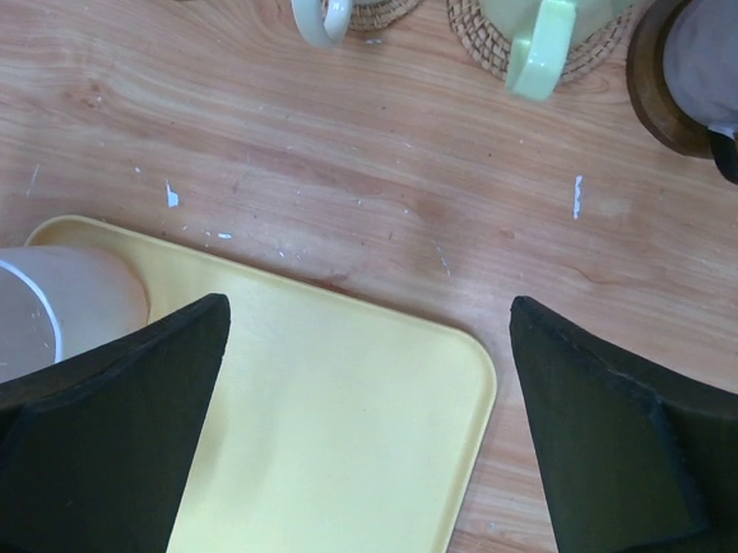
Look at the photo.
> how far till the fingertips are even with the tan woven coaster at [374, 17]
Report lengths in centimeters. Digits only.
21.2
